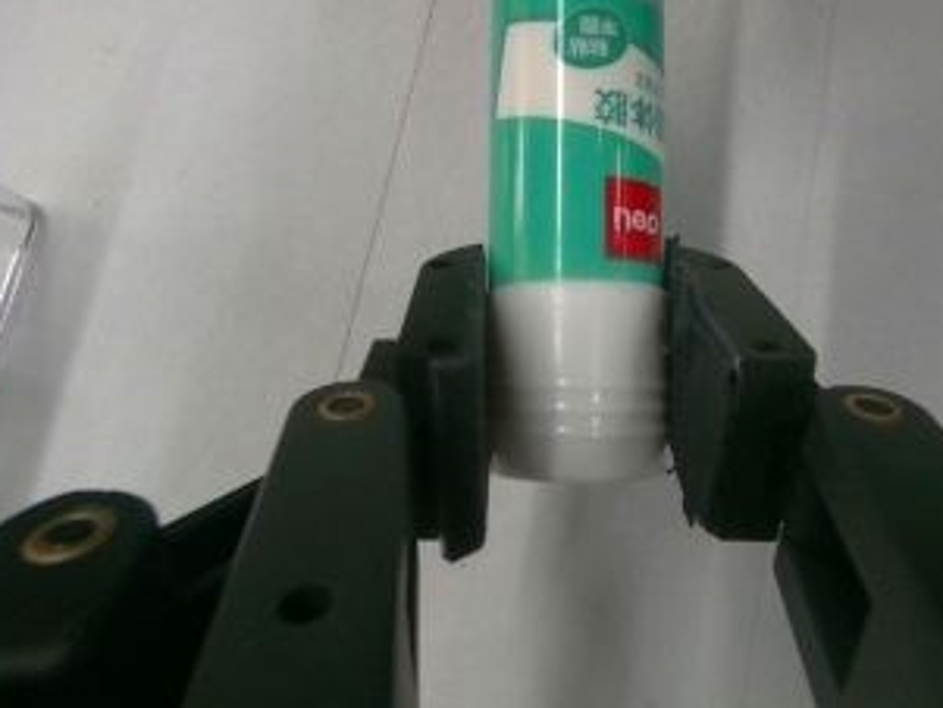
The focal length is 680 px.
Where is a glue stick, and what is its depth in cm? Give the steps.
Position in the image: (578, 79)
Edges: (490, 238), (662, 238)
Size in the image = 662 - 490 = 172 px
Physical size ≈ 2.1 cm
Distance from the camera = focal length · physical size / size in the image = 680 · 2.1 / 172 = 8.3 cm
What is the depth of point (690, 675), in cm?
12.4
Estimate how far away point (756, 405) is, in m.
0.072
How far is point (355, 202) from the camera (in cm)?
15.7
